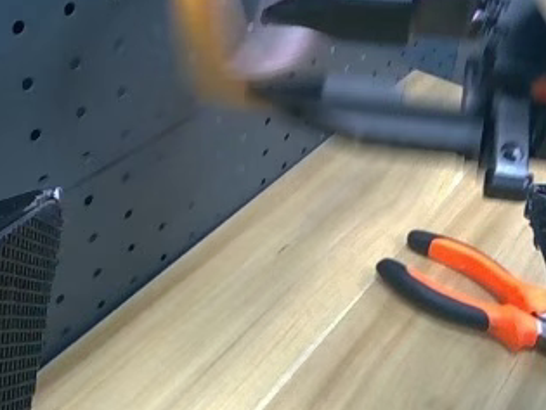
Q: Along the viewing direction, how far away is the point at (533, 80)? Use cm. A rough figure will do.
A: 19
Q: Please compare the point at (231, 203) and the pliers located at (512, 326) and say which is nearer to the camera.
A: pliers located at (512, 326)
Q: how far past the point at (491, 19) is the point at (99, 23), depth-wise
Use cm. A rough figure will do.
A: 7
